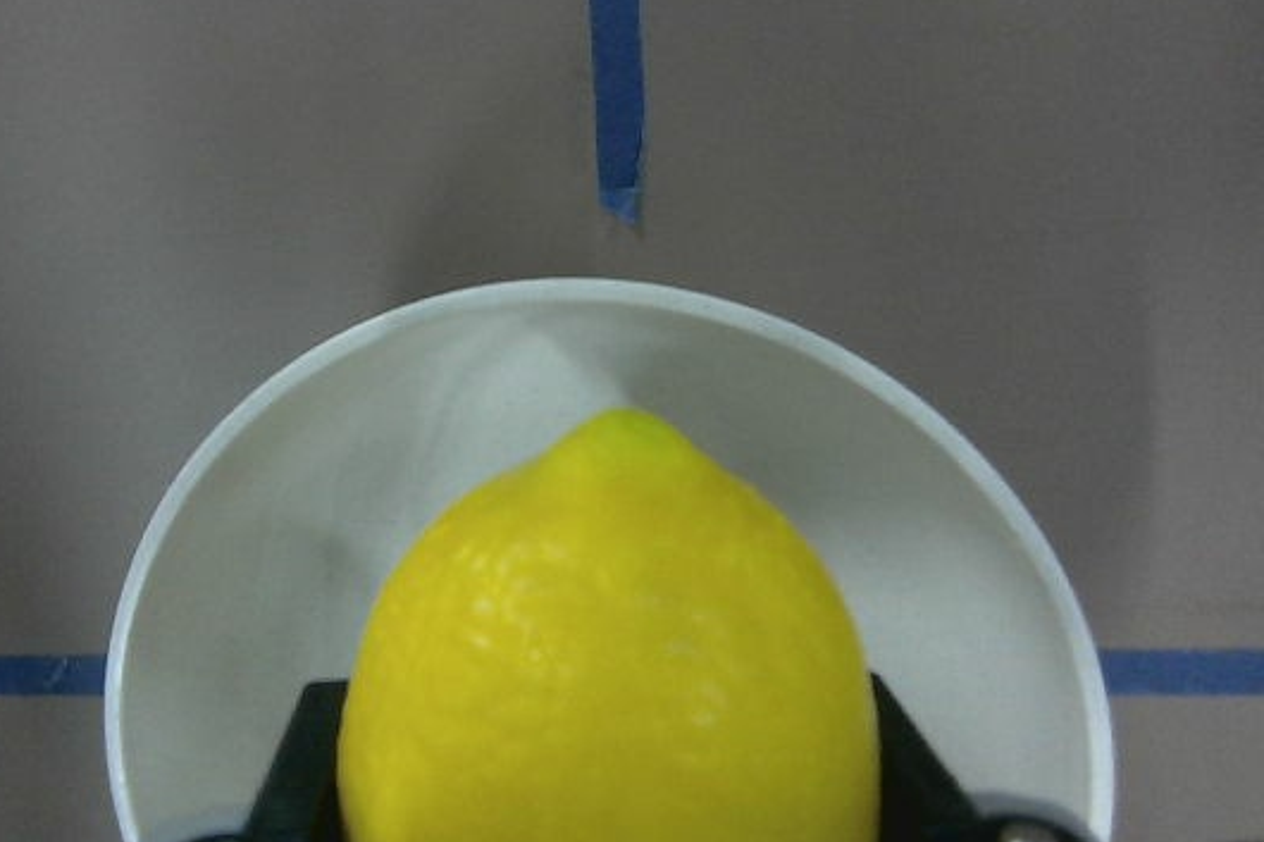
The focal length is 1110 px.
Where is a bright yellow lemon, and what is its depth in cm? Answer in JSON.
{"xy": [609, 688], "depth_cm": 12.2}
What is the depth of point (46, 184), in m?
0.24
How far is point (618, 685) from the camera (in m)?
0.12
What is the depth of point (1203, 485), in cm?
21.4
